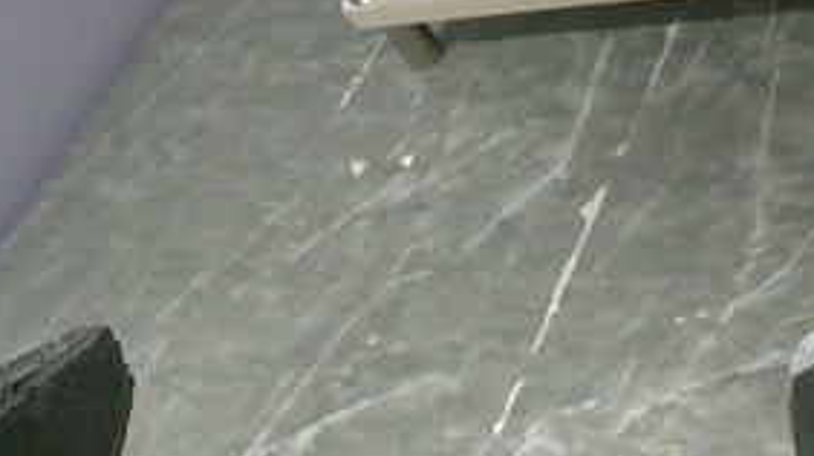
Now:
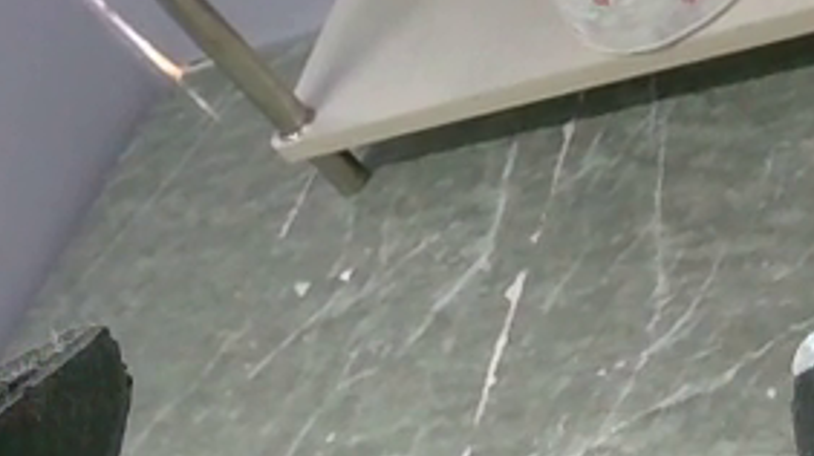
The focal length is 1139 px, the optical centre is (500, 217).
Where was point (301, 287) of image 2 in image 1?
[358, 166]
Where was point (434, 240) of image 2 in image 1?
[507, 137]
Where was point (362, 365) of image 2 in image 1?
[415, 265]
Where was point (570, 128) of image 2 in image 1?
[673, 30]
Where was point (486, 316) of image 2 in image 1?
[556, 232]
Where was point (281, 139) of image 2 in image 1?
[351, 2]
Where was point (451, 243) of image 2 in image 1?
[526, 143]
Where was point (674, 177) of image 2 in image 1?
[787, 106]
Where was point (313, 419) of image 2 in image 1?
[356, 317]
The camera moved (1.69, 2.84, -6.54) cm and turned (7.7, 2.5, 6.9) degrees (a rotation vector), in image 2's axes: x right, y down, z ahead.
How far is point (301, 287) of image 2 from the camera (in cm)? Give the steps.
In image 1: (358, 166)
Lens distortion: small
Without the rotation = (358, 166) rotated by (-7.7, -2.5, -6.9) degrees = (311, 340)
Disparity in y = 340 - 287 = 53 px
Pixels from centre = 340 - 217 = 123 px
Depth = (focal length * move down - pixels from centre * move ahead) / disparity = (1139 * 2.84 - 123 * (-6.54)) / 53 = (3234.76 - (-804.42)) / 53 = 4039.18 / 53 = 76.2 cm
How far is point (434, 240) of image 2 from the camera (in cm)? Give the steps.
In image 1: (507, 137)
Lens distortion: small
Without the rotation = (507, 137) rotated by (-7.7, -2.5, -6.9) degrees = (457, 293)
Disparity in y = 293 - 240 = 53 px
Pixels from centre = 293 - 217 = 76 px
Depth = (focal length * move down - pixels from centre * move ahead) / disparity = (1139 * 2.84 - 76 * (-6.54)) / 53 = (3234.76 - (-497.04)) / 53 = 3731.8 / 53 = 70.4 cm
